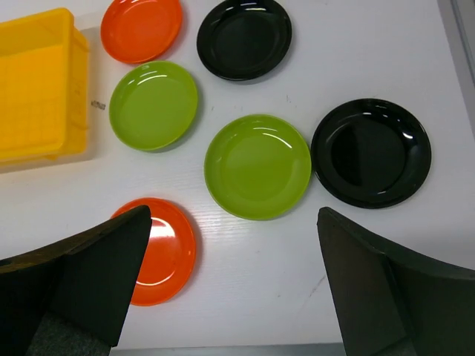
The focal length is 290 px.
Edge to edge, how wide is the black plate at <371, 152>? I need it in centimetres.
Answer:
15.2 cm
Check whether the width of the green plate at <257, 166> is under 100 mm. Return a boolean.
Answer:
false
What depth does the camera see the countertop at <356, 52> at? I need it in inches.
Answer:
16.9 in
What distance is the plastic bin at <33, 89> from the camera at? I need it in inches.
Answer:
20.6 in
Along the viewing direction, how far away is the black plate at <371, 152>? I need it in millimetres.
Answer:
394 mm
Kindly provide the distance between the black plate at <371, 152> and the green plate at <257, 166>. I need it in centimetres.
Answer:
15.7 cm
